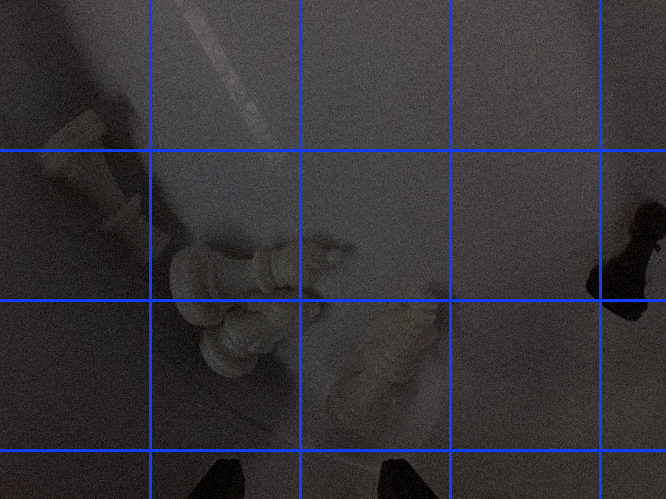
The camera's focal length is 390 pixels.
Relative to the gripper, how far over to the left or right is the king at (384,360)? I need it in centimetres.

1.9 right

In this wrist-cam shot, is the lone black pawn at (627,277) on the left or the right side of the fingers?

right

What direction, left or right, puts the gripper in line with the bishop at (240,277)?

left

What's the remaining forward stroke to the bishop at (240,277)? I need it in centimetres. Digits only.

2.1

